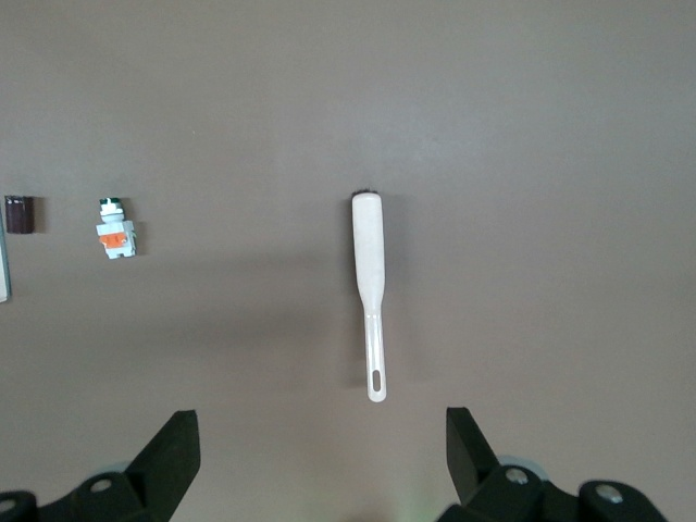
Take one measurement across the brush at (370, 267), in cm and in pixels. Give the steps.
Real span ~ 29.3 cm
Endpoints: (366, 189), (377, 401)
Span in the image = sqrt((377 - 366)**2 + (401 - 189)**2) = 212 px
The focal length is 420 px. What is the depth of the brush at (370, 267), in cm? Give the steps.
Distance from the camera = focal length * real span / span in the image = 420 * 29.3 / 212 = 58.0 cm
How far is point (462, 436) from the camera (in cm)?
12.5
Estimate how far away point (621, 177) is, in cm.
58.9
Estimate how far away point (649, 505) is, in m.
0.100
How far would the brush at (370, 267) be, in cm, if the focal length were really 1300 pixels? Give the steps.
Distance from the camera = focal length * real span / span in the image = 1300 * 29.3 / 212 = 179.7 cm
